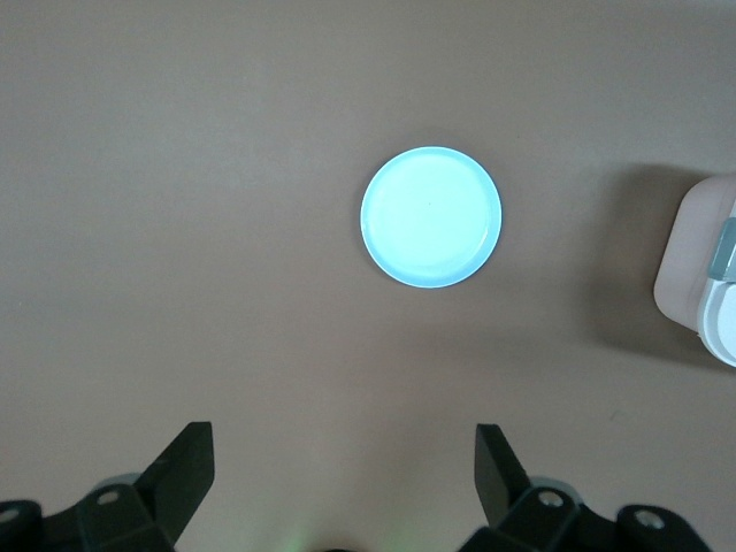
I'd like the distance from the camera to pixel <639, 161>.
A) 59 cm
B) 38 cm
-> A)
Give me the range from the camera to pixel <240, 150>.
A) 60 cm
B) 131 cm
C) 41 cm
D) 89 cm
-> A)
Which sits in front relative to the camera, pixel <194, 495> or pixel <528, 159>?
A) pixel <528, 159>
B) pixel <194, 495>
-> B)
